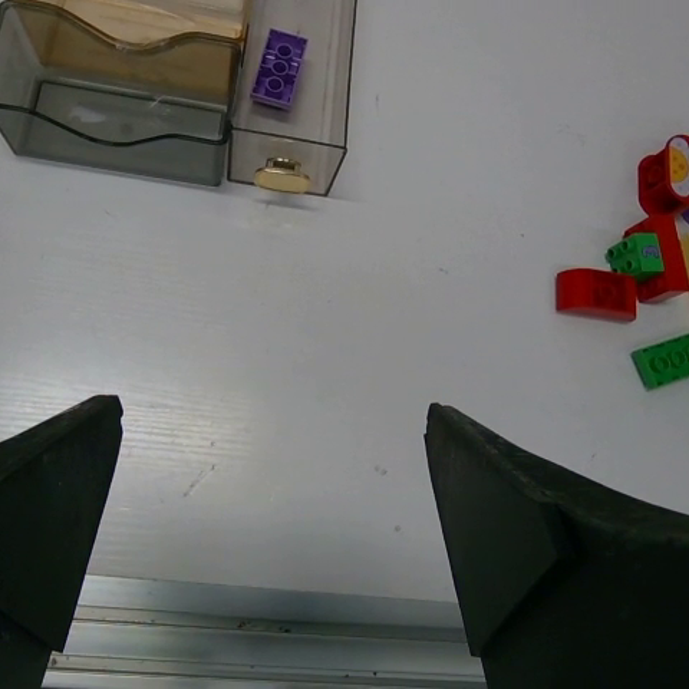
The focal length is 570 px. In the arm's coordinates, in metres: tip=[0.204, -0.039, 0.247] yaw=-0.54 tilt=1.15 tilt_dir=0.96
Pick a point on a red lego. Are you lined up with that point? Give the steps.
Red lego: at (590, 293)
Spot straight below the gripper: (229, 465)
Error right in the image ≈ 0.265 m
Error up in the image ≈ 0.130 m
Image right, in the arm's axes = (cos(yaw), sin(yaw)) = (cos(-0.54), sin(-0.54)) = (0.858, -0.514)
Image up, in the arm's axes = (-sin(yaw), cos(yaw)) = (0.514, 0.858)
Move = error right × image right + error up × image up = 0.265 × (0.858, -0.514) + 0.130 × (0.514, 0.858) = (0.294, -0.025) m
Goal = tip + move = (0.204, -0.039) + (0.294, -0.025) = (0.498, -0.064) m
Distance to move = √(0.294² + (-0.025)²) = 0.295 m
Lined up (within 0.02 m)? 0.295 ≥ 0.02, so no
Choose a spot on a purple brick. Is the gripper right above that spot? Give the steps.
Purple brick: at (282, 61)
Spot straight below the gripper: (229, 465)
Error right in the image ≈ 0.027 m
Error up in the image ≈ 0.303 m
Image right, in the arm's axes = (cos(yaw), sin(yaw)) = (cos(-0.54), sin(-0.54)) = (0.858, -0.514)
Image up, in the arm's axes = (-sin(yaw), cos(yaw)) = (0.514, 0.858)
Move = error right × image right + error up × image up = 0.027 × (0.858, -0.514) + 0.303 × (0.514, 0.858) = (0.179, 0.246) m
Goal = tip + move = (0.204, -0.039) + (0.179, 0.246) = (0.383, 0.207) m
Distance to move = √(0.179² + 0.246²) = 0.304 m
Lined up (within 0.02 m)? 0.304 ≥ 0.02, so no
